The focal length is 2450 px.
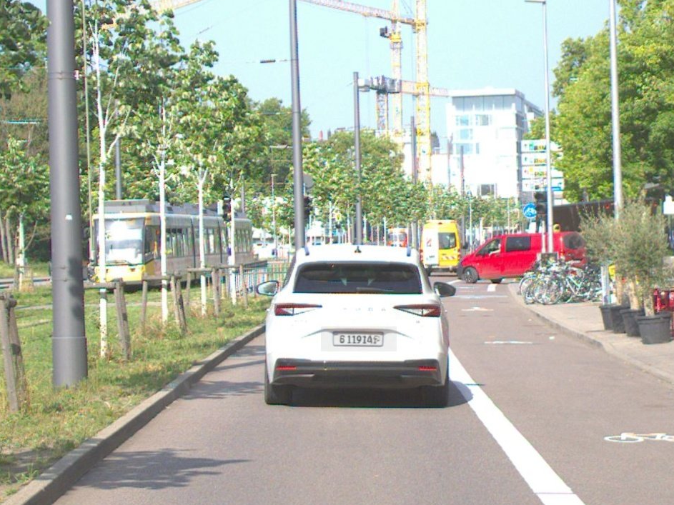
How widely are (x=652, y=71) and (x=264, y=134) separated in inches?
319

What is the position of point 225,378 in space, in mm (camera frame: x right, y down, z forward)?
(-1269, 1430, 27799)

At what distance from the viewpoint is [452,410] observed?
75.9 feet

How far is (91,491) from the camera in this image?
49.8 feet

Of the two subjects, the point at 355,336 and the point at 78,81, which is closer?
the point at 355,336

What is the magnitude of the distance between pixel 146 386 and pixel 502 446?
269 inches

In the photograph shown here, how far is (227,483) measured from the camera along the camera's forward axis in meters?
15.9

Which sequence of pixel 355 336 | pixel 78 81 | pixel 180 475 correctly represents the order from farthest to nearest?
pixel 78 81 > pixel 355 336 > pixel 180 475

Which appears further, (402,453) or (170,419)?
(170,419)

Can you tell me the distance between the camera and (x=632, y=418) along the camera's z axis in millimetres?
22132

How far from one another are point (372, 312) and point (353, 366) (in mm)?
526

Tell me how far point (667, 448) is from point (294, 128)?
1698 inches

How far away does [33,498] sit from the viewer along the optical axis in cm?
1371

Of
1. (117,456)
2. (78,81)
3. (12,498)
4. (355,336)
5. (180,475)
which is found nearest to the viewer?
(12,498)

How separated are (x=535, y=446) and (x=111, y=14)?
1380 cm

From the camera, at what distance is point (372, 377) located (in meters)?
23.1

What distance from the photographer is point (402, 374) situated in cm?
2300

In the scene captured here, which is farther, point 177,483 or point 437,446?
point 437,446

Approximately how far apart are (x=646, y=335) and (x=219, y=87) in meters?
15.8

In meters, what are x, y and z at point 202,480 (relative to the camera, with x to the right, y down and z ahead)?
(-0.88, 1.48, 15.98)

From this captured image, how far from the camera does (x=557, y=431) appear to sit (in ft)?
67.8

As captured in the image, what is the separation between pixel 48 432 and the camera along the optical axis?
62.7 ft

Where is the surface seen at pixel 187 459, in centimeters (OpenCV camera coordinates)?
(-108, 148, 1759)
